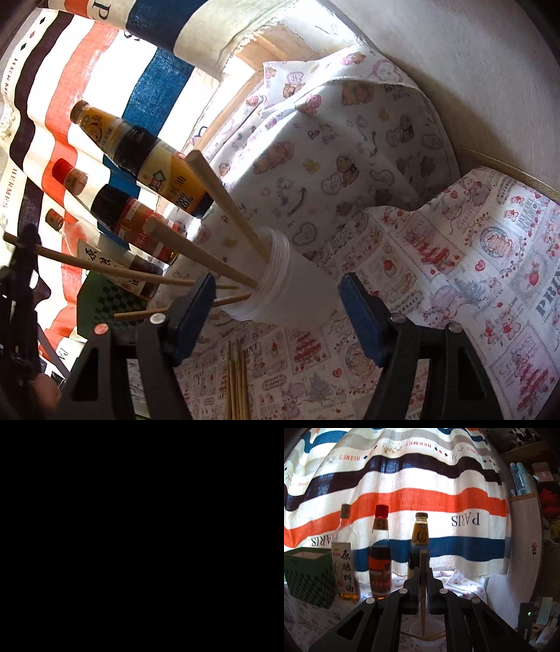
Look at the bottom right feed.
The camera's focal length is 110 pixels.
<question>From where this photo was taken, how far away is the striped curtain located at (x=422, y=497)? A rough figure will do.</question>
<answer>11 inches.</answer>
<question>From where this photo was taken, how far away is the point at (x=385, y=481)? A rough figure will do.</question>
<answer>10 inches.</answer>
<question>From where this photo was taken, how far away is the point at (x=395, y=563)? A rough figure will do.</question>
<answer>12 inches.</answer>
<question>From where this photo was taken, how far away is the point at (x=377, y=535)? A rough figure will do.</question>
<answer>10 inches.</answer>
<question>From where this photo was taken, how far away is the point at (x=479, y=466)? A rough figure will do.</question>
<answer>10 inches.</answer>
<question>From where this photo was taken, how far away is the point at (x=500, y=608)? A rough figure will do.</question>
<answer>10 inches.</answer>
